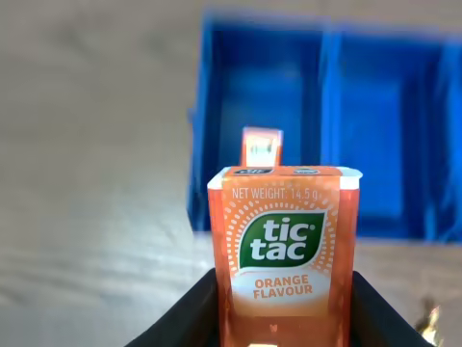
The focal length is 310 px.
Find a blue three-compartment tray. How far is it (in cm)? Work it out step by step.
Location: (444, 114)
Edges: (383, 237), (394, 33)
Size in the image = √((394 − 383)² + (237 − 33)²) = 204 px
Actual size ≈ 16.3 cm
Depth = focal length × actual size ÷ size in the image = 310 × 16.3 ÷ 204 = 24.8 cm
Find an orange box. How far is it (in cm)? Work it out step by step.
Location: (283, 207)
Edges: (215, 256), (352, 256)
Size in the image = 352 − 215 = 137 px
Actual size ≈ 3.5 cm
Depth = focal length × actual size ÷ size in the image = 310 × 3.5 ÷ 137 = 7.9 cm
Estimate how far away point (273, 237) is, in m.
0.08
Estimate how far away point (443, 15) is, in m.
0.34
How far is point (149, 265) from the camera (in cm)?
27.4
